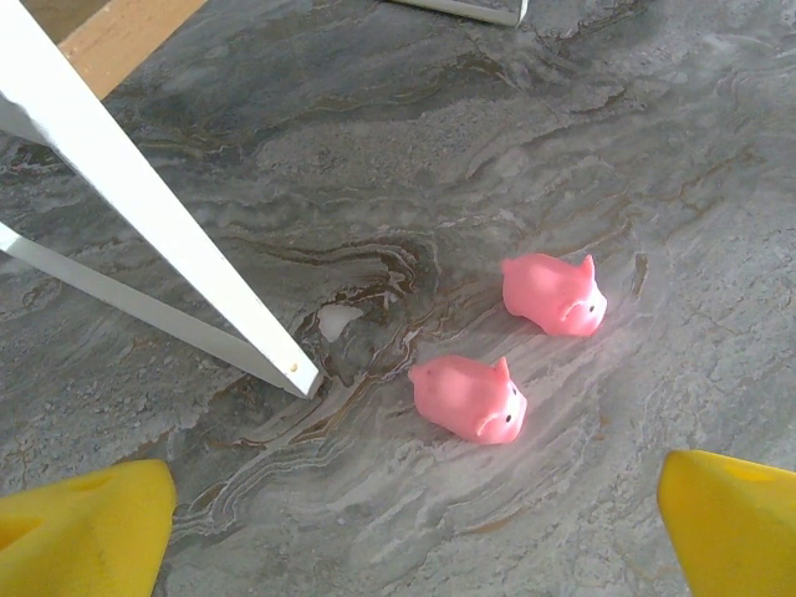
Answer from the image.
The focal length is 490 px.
Query: How far do the fingertips need to slide left or right to match up with the white shelf leg seen at (40, 83)? Reply in plain English.
Result: The sideways correction needed to align the end effector with the white shelf leg seen at (40, 83) is 5.8 centimeters to the left.
Query: Robot, how far forward along the tool axis is the white shelf leg seen at (40, 83) from your fingertips? Reply in plain English.
Result: Ignoring sideways offset, the white shelf leg seen at (40, 83) is ahead of the fingertips along the gripper's axis by 1.3 centimeters.
Query: I'd like to know the vertical offset, gripper frame, from my fingers' line to the white shelf leg seen at (40, 83). Reply in plain English.
Result: Seen from the wrist camera, the white shelf leg seen at (40, 83) sits off the gripper axis vertically, at 6.9 centimeters up.
